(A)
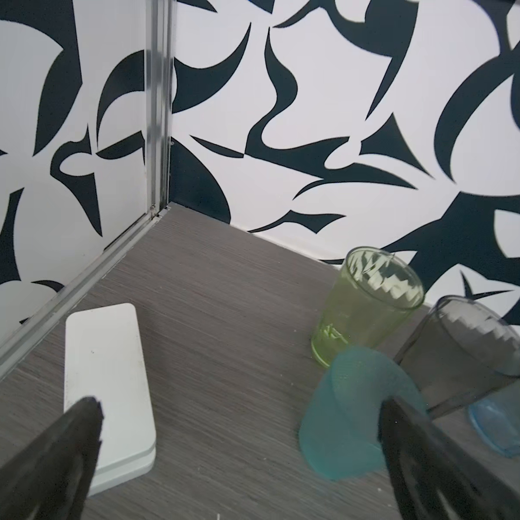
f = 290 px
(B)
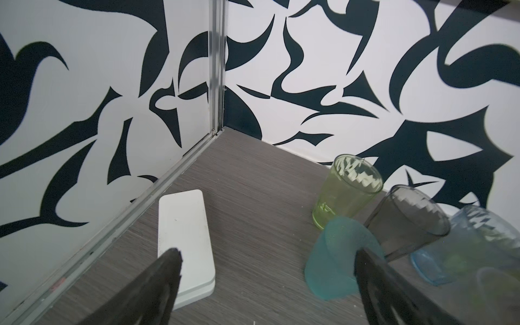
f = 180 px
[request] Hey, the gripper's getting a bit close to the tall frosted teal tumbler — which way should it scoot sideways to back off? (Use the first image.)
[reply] left
